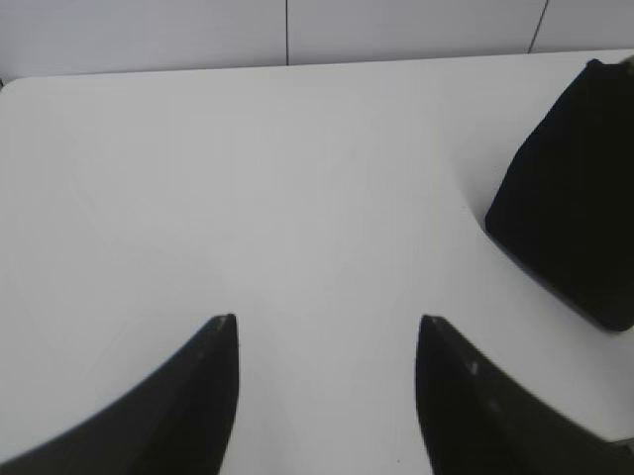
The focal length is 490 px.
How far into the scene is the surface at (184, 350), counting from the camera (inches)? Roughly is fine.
4 inches
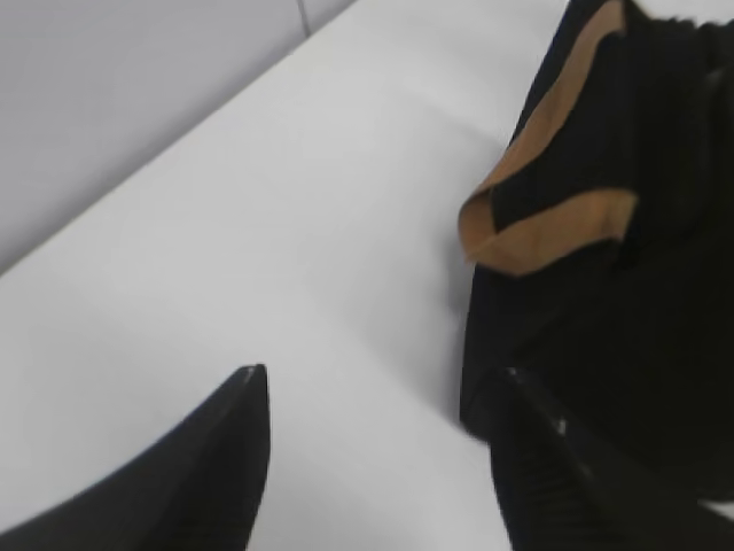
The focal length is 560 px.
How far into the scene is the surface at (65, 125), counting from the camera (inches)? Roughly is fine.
17 inches
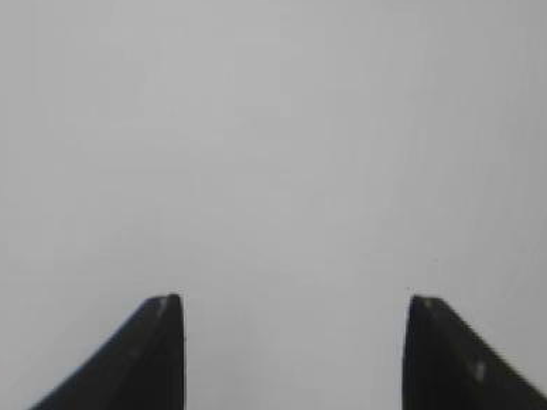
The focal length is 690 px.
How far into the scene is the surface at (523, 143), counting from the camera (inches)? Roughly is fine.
20 inches
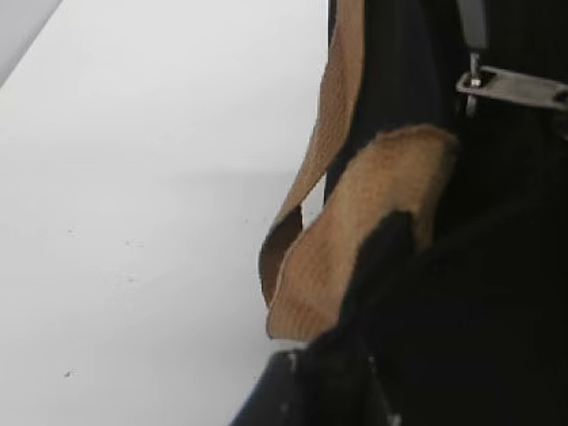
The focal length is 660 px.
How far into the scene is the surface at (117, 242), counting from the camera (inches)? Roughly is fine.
15 inches
